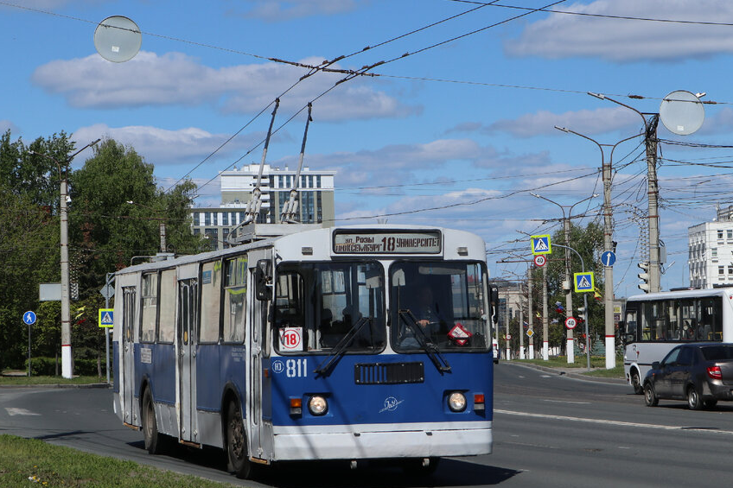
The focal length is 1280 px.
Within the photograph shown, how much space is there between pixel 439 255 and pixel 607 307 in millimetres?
35842

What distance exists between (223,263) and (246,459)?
2.54m

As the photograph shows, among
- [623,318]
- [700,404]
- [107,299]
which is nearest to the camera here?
[700,404]

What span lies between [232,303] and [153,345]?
4.25m

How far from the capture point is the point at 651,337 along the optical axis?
3815cm

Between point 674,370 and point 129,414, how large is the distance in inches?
559

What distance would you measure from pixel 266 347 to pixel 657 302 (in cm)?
2586

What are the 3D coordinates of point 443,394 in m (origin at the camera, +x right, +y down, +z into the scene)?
(0.85, 1.65, 13.95)

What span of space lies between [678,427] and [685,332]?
1347cm

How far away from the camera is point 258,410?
1419 centimetres

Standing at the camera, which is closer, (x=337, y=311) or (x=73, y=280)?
(x=337, y=311)

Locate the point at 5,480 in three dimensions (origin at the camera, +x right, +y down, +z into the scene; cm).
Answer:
(-360, 237, 1287)

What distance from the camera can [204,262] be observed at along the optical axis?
54.9 ft

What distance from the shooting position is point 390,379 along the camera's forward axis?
13.9 meters

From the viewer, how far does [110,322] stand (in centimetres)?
5056

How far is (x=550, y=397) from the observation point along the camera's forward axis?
3587cm

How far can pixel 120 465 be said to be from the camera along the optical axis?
14.8 m

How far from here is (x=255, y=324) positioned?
14.3 m

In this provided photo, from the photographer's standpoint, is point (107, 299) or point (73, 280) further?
point (73, 280)

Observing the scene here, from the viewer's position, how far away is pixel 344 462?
18.1 m

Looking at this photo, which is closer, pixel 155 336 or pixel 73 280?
pixel 155 336

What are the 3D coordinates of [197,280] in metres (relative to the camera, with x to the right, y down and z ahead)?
(-2.24, 0.48, 17.04)

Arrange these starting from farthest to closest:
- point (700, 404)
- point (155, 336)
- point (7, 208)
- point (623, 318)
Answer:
point (7, 208), point (623, 318), point (700, 404), point (155, 336)
